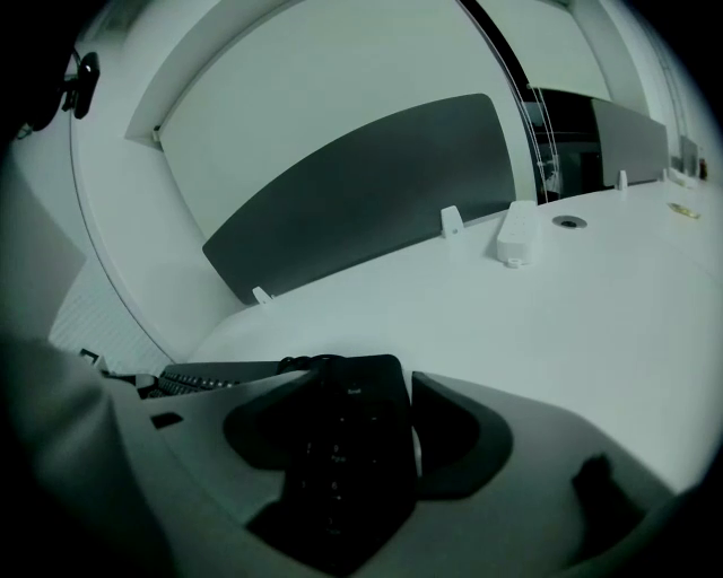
> Estimate the distance between the camera and the surface at (332, 335).
23.6 centimetres.
> Which one's further back, the surface at (231, 172) or the surface at (349, 335)?
The surface at (231, 172).
> What is the direct line distance between the surface at (237, 253) and the surface at (444, 202)?
50.9 centimetres.
